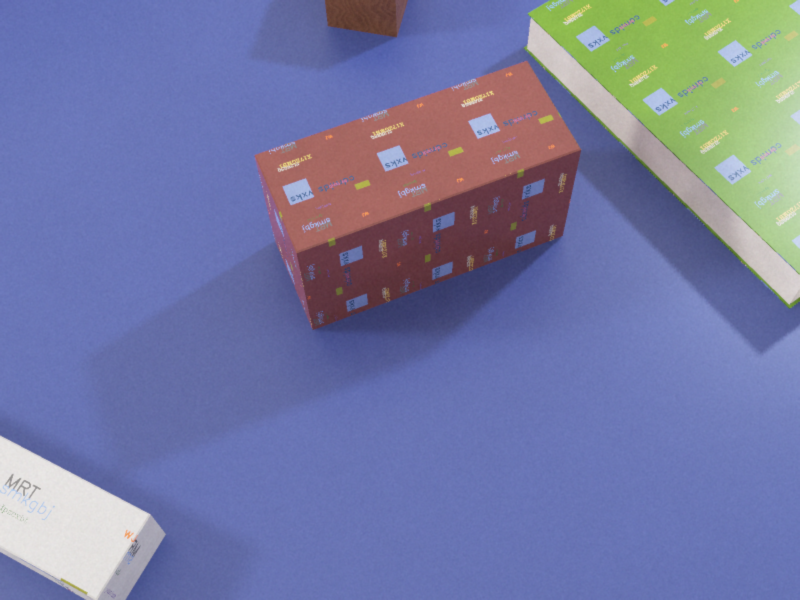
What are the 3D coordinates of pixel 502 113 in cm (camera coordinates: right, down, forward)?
(5.6, -10.2, 59.3)

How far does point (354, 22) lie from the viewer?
0.73 meters

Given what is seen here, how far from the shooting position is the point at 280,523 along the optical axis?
582mm

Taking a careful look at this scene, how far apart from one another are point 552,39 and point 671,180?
120 millimetres

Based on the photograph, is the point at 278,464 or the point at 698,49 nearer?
the point at 278,464

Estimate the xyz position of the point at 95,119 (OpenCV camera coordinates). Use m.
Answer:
(-0.200, -0.119, 0.711)

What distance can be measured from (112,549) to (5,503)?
0.06m

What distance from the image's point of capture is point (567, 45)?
68.8 cm

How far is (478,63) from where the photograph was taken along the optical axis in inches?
28.59

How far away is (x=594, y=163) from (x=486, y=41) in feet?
0.39

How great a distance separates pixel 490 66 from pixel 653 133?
12.9 cm

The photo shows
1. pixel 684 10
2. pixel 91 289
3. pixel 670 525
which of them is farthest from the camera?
pixel 684 10

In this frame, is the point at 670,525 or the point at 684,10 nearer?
the point at 670,525

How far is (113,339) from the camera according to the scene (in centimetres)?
63.6

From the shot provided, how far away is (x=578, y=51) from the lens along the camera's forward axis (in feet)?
2.25

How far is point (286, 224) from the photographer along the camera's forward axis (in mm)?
563

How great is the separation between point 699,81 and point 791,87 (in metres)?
0.06

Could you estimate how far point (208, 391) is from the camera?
619 mm

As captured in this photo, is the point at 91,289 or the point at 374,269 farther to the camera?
the point at 91,289

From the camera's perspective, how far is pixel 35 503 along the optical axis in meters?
0.55

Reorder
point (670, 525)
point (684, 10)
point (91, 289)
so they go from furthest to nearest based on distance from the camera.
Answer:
point (684, 10) → point (91, 289) → point (670, 525)

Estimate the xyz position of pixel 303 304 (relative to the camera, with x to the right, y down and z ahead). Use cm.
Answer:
(-5.6, 0.3, 63.1)

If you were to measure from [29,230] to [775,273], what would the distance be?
45.2 cm
